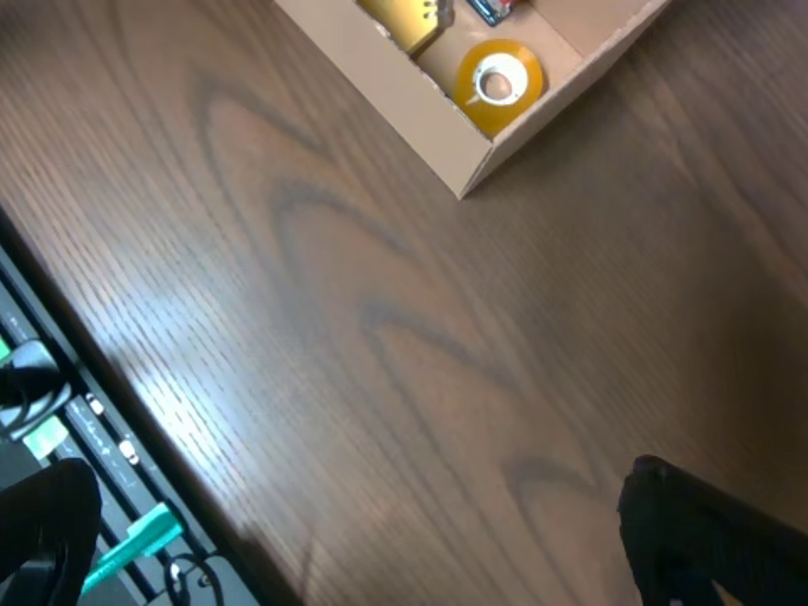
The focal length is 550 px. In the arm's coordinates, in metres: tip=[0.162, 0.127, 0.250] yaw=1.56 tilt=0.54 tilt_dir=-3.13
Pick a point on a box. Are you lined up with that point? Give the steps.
Box: at (579, 32)
Going straight down, the gripper lands at: (358, 398)
Error right in the image ≈ 0.148 m
Error up in the image ≈ 0.247 m
Image right, in the arm's axes = (cos(yaw), sin(yaw)) = (cos(1.56), sin(1.56)) = (0.011, 1.000)
Image up, in the arm's axes = (-sin(yaw), cos(yaw)) = (-1.000, 0.011)
Move = error right · image right + error up · image up = 0.148 · (0.011, 1.000) + 0.247 · (-1.000, 0.011) = (-0.245, 0.151) m
Target = tip + move = (0.162, 0.127) + (-0.245, 0.151) = (-0.083, 0.278) m
Distance to move = √((-0.245)² + 0.151²) = 0.288 m
Lined up (within 0.02 m)? 0.288 ≥ 0.02, so no
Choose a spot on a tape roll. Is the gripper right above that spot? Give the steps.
Tape roll: at (500, 73)
Going straight down, the gripper lands at: (358, 398)
Error right in the image ≈ 0.092 m
Error up in the image ≈ 0.213 m
Image right, in the arm's axes = (cos(yaw), sin(yaw)) = (cos(1.56), sin(1.56)) = (0.011, 1.000)
Image up, in the arm's axes = (-sin(yaw), cos(yaw)) = (-1.000, 0.011)
Move = error right · image right + error up · image up = 0.092 · (0.011, 1.000) + 0.213 · (-1.000, 0.011) = (-0.212, 0.094) m
Target = tip + move = (0.162, 0.127) + (-0.212, 0.094) = (-0.050, 0.221) m
Distance to move = √((-0.212)² + 0.094²) = 0.232 m
Lined up (within 0.02 m)? 0.232 ≥ 0.02, so no
